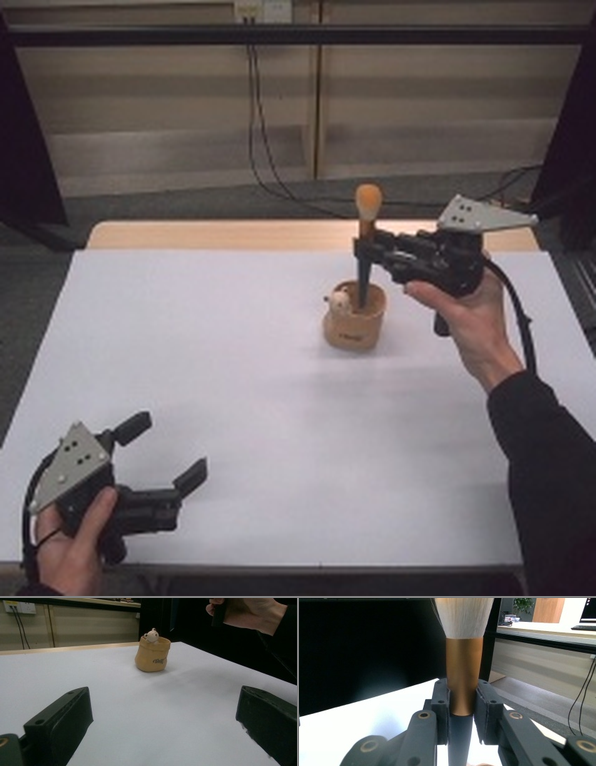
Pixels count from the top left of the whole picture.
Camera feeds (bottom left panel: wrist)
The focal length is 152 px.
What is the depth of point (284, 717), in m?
0.062
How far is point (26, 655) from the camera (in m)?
0.357
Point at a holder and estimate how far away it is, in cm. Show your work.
Pixel: (152, 655)
Edge pixels: (147, 671), (158, 634)
Apparent size = sqrt((158 - 147)^2 + (671 - 634)^2) = 39 px
True size ≈ 9.3 cm
Depth = focal length * true size / apparent size = 152 * 9.3 / 39 = 36.2 cm
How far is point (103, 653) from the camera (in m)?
0.444
